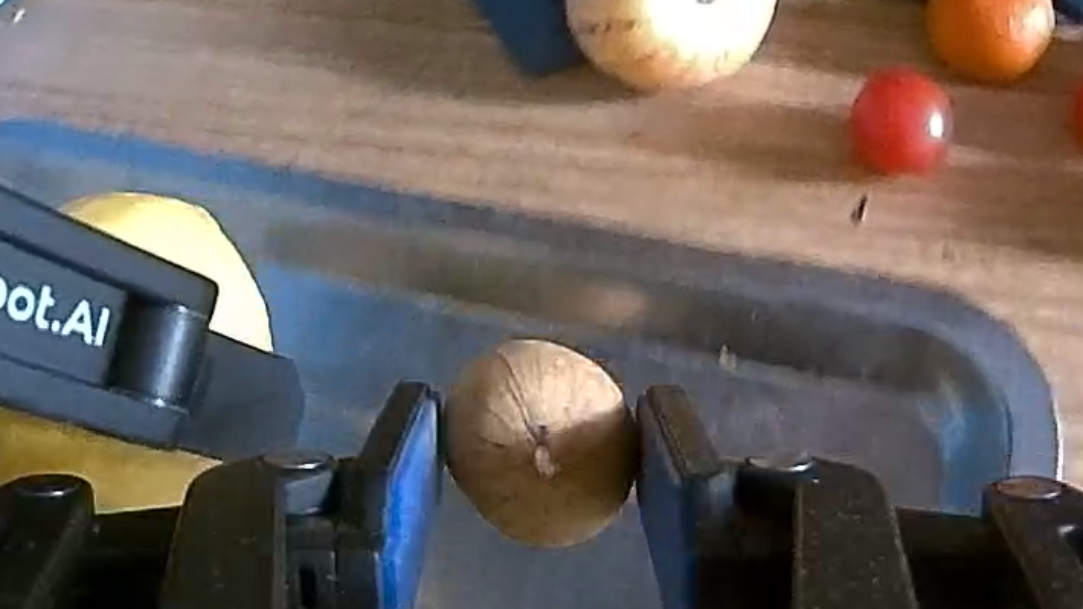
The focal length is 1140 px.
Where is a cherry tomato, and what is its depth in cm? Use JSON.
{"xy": [902, 112], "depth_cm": 25.3}
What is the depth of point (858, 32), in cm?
29.8
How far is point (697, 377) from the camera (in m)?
0.23
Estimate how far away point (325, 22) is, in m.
0.34
